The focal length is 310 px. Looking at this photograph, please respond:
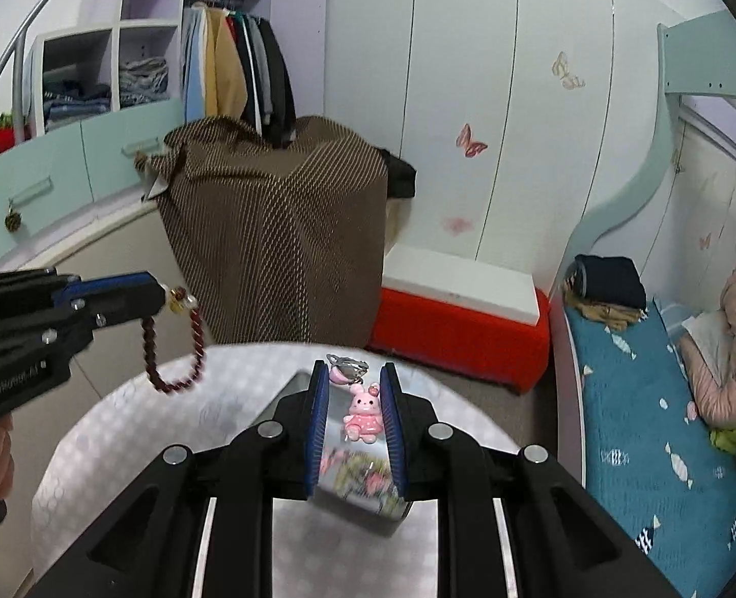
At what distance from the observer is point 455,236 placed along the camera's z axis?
1281 mm

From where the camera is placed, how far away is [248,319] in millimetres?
784

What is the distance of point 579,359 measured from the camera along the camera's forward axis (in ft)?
2.633

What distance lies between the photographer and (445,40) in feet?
2.781

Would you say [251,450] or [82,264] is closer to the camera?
[251,450]

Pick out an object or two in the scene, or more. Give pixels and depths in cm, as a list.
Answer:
- pink bunny charm (364, 413): 11.9 cm
- round table (114, 446): 23.8 cm
- grey metal jewelry box (354, 491): 19.3 cm

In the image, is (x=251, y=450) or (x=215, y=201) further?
(x=215, y=201)

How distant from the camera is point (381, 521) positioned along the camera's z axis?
0.188 m

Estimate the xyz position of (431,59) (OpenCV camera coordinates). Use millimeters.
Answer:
(252, -891, 910)

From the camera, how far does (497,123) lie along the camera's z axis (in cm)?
96.8

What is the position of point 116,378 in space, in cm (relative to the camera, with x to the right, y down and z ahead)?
(-73.1, 23.8, 68.0)

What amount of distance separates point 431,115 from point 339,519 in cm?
124.2

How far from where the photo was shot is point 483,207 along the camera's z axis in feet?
3.837

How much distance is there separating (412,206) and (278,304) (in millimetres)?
801

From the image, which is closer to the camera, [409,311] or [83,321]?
[83,321]

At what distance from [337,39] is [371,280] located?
1003 millimetres

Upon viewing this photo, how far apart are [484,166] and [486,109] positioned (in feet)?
0.749

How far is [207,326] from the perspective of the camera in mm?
1008
